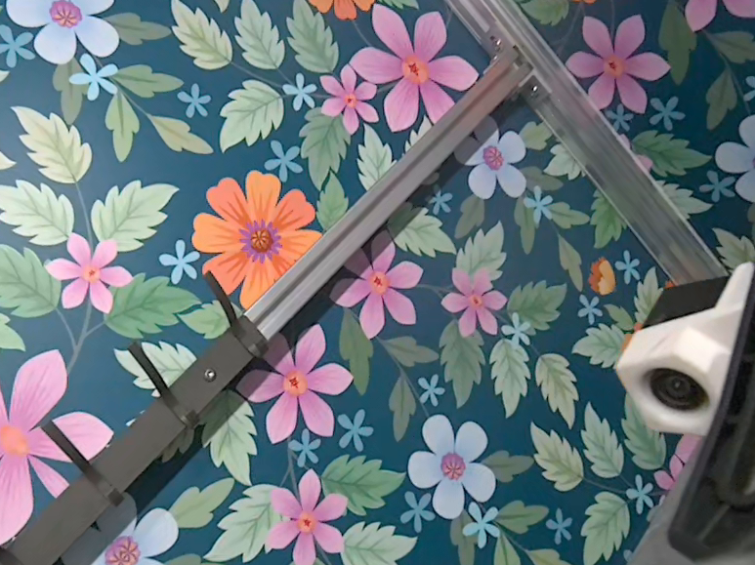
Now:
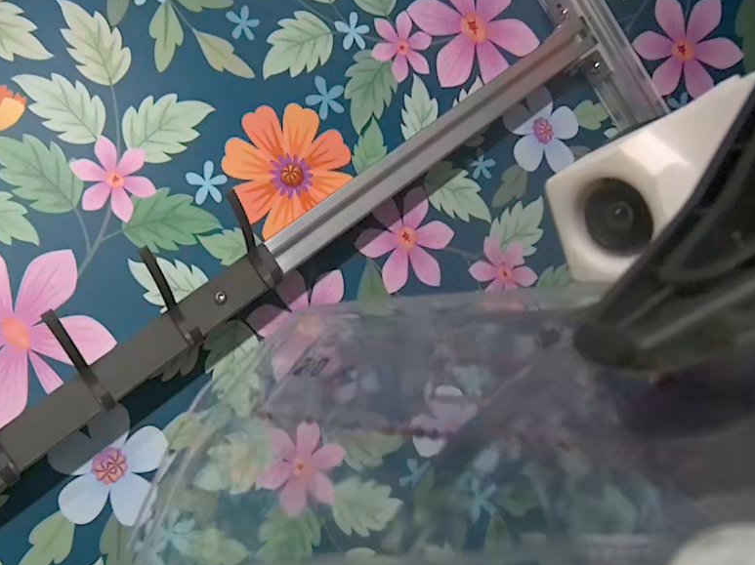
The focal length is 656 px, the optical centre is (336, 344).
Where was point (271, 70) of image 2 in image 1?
[227, 142]
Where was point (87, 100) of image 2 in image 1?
[54, 201]
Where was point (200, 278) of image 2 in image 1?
[187, 357]
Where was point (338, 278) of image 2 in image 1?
[319, 332]
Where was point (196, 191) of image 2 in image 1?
[172, 271]
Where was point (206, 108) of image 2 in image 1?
[170, 189]
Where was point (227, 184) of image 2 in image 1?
[200, 260]
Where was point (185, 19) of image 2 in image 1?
[138, 106]
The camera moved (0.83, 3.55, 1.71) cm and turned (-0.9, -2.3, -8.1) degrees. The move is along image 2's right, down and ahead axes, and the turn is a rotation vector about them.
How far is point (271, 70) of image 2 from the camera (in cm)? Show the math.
In image 1: (227, 142)
Lens distortion: small, but non-square pixels can throw off triangulation
Depth by eye ~ 57.5 cm
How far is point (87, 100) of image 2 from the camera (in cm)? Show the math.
In image 1: (54, 201)
Lens distortion: small, but non-square pixels can throw off triangulation
Depth by eye ~ 52.1 cm
